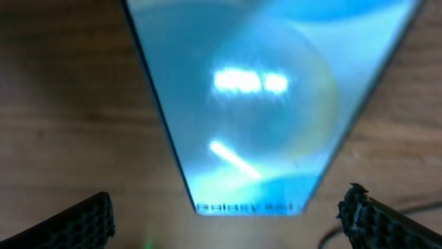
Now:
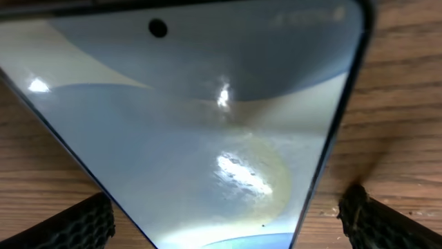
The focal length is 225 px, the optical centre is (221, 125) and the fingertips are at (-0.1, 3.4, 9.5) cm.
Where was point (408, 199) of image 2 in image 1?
[423, 144]
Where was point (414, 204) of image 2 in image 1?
[427, 150]
